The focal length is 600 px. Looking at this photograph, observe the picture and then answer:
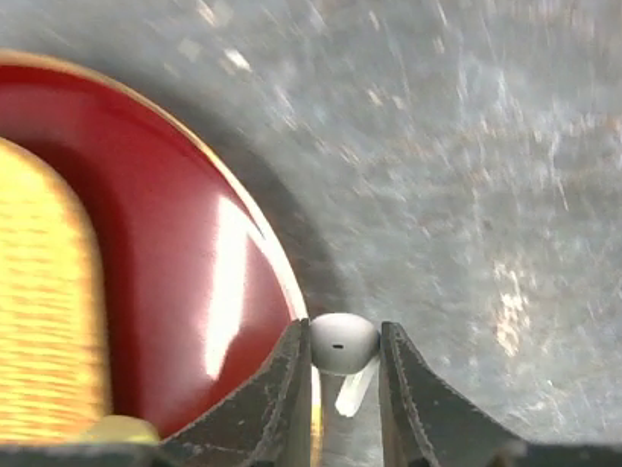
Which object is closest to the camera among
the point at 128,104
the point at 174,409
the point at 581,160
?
the point at 581,160

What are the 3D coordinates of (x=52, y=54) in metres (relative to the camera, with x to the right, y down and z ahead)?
(-0.122, -0.085, 0.293)

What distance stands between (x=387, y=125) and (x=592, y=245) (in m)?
0.101

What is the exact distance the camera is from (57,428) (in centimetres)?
28.5

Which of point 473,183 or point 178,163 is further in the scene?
point 178,163

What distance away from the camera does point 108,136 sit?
0.934ft

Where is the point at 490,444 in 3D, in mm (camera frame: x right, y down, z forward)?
(23, 27, 74)

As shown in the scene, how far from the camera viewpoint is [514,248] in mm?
250

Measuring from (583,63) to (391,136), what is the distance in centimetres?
8.4

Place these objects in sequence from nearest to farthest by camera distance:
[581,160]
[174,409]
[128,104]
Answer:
[581,160]
[128,104]
[174,409]

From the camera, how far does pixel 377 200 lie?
0.262 meters

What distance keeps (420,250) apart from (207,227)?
98 millimetres

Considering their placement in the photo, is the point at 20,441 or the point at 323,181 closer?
the point at 323,181

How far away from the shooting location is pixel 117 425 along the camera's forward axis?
0.219 m

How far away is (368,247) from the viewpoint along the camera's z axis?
0.867ft

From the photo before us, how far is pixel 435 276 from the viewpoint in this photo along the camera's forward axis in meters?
0.258

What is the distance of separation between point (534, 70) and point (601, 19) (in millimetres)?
33

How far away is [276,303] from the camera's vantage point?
0.890 feet

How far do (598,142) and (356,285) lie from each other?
11.9cm

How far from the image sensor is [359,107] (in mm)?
261

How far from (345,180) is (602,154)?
4.29 inches

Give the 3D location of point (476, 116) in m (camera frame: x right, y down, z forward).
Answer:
(0.071, -0.050, 0.249)
